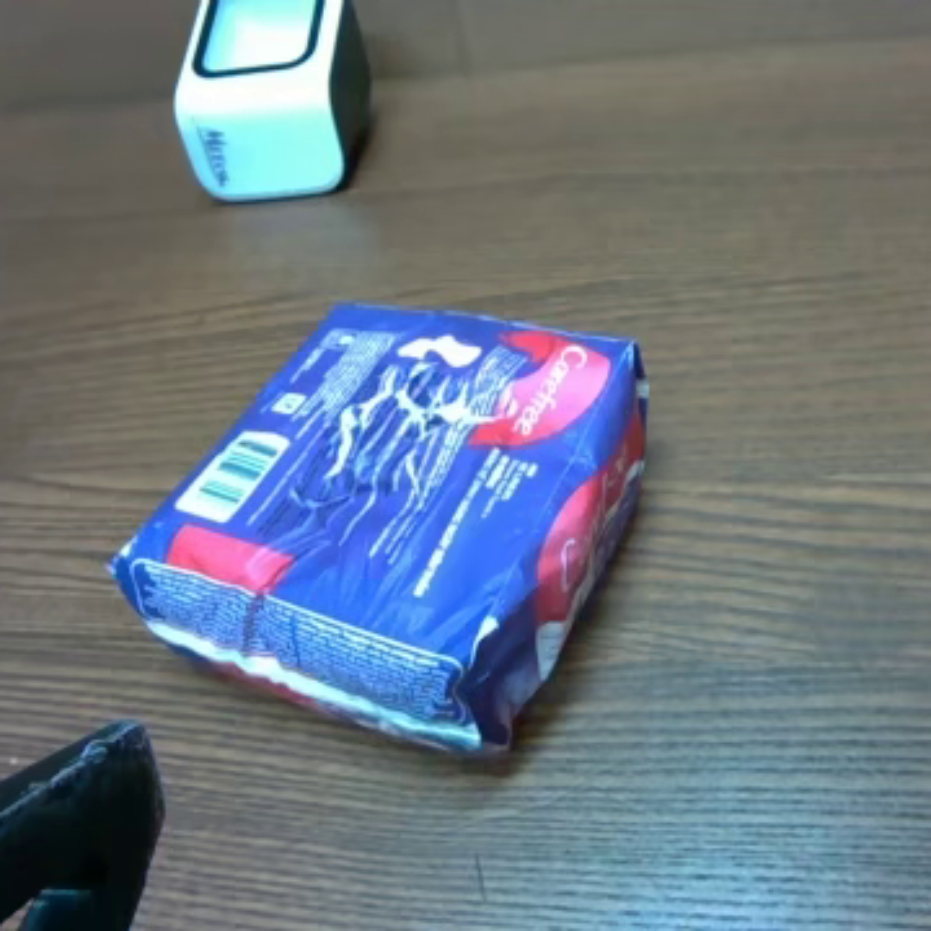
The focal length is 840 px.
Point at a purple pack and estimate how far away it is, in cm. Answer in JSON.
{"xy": [363, 565], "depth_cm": 21.5}
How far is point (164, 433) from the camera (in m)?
0.352
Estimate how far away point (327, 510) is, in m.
0.228
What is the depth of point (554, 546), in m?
0.217
